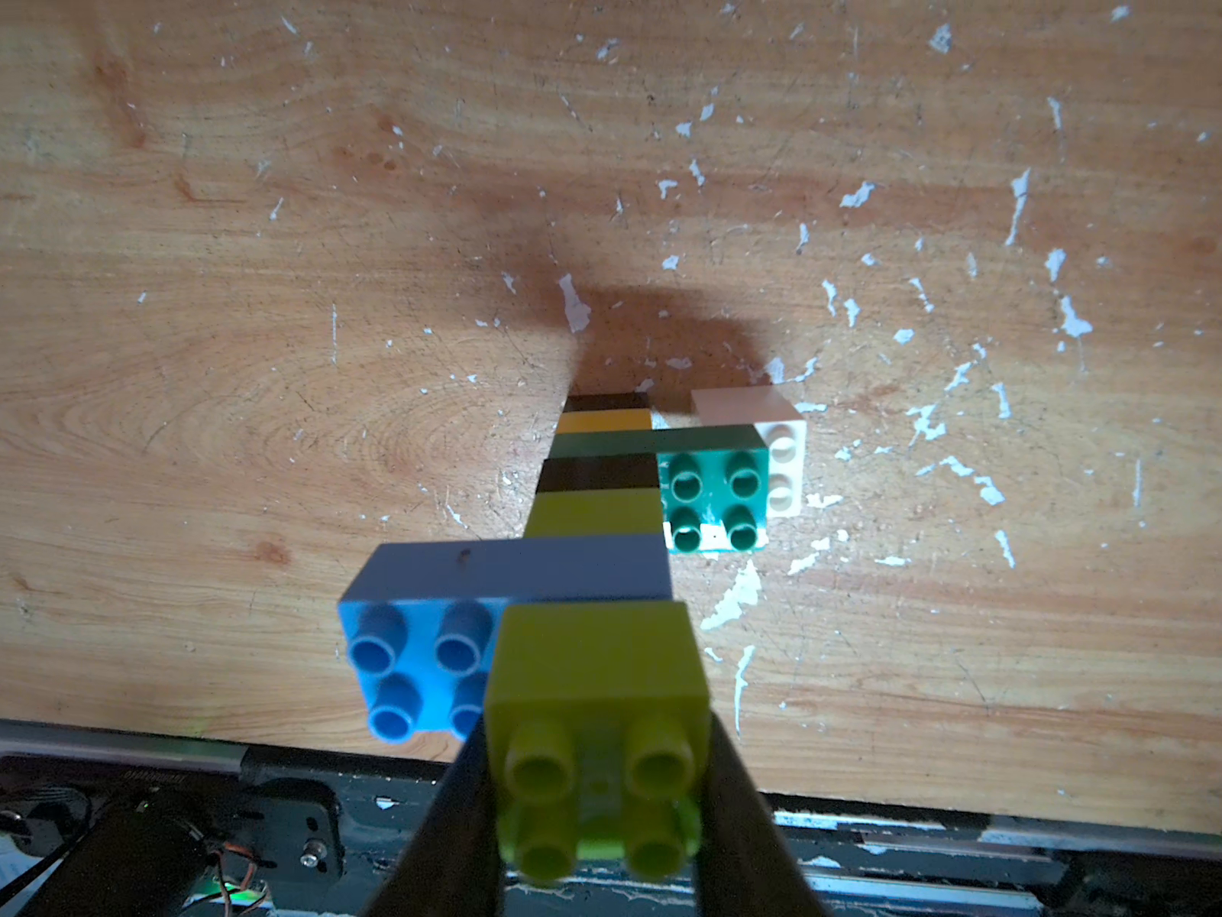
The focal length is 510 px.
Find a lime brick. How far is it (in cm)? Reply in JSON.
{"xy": [596, 708], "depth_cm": 6.2}
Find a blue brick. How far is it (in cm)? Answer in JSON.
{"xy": [423, 603], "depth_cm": 8.1}
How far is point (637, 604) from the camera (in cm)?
7.6
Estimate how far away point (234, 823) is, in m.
0.292
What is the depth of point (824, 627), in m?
0.232
